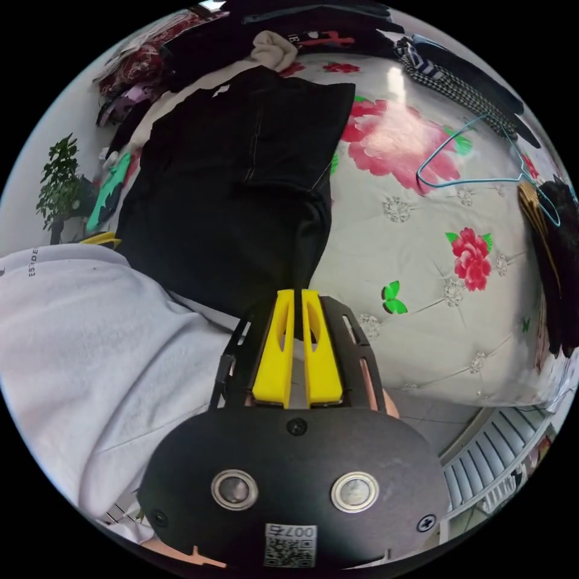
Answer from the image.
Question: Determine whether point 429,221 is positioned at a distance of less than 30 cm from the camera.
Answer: Yes

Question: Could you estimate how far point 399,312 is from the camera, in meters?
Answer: Roughly 0.159 m.

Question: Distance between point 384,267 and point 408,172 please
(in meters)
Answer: Straight line: 0.126 m.

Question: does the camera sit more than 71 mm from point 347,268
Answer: Yes

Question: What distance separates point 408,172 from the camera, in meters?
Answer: That's 0.141 m.

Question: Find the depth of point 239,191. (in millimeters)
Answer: Around 190 mm.

